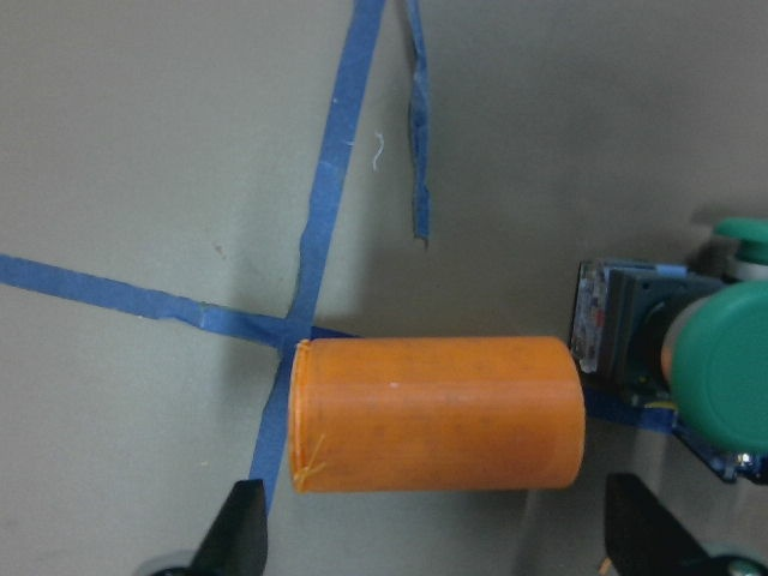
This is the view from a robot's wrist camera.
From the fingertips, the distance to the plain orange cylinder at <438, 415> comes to 1.0 inches.
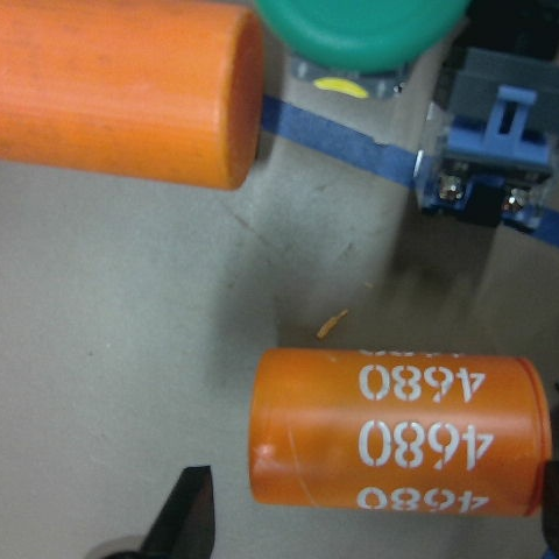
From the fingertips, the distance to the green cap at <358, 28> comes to 4.9 inches.
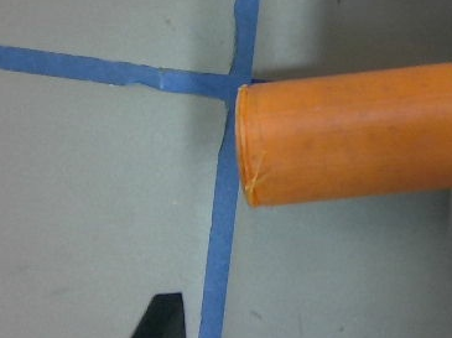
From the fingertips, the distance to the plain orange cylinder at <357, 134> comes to 2.2 inches.
